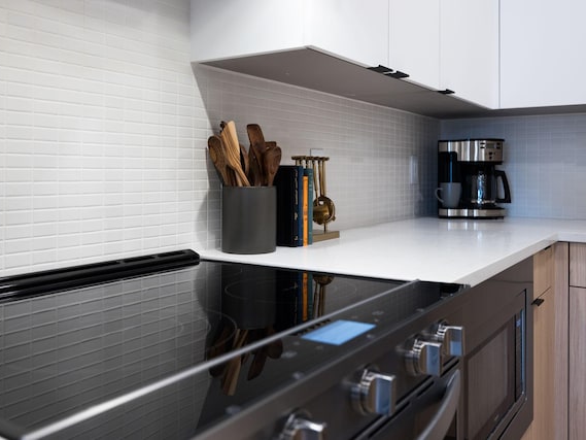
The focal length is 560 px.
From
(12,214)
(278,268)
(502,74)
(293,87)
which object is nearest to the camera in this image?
(12,214)

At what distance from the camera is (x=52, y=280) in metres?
1.04

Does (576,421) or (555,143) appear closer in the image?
(576,421)

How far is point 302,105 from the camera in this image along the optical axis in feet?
5.77

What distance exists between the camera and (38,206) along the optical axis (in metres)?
1.05

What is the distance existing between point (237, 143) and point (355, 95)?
76 cm

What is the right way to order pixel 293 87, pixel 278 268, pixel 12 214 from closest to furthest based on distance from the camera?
pixel 12 214 < pixel 278 268 < pixel 293 87

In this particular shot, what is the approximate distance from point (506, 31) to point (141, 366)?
2.16 metres

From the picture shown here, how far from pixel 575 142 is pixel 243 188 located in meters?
1.80

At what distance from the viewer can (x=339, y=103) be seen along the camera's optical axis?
1962 millimetres

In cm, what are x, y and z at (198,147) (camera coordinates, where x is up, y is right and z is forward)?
(18, -23, 139)

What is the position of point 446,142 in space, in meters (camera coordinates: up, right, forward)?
(0.34, 0.68, 2.45)

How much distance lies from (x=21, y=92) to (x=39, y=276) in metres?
0.34

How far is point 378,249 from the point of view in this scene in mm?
1486

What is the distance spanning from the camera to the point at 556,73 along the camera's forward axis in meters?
2.17

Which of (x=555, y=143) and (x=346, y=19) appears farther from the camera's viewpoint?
(x=555, y=143)

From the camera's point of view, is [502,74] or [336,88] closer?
[336,88]

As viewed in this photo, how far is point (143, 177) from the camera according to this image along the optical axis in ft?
4.13

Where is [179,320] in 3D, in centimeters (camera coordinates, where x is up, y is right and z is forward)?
(-15, -17, 85)

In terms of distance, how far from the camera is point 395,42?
1513mm

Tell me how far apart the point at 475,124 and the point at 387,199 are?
0.73m

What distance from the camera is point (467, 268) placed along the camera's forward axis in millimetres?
1182

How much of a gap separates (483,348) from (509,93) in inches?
54.5
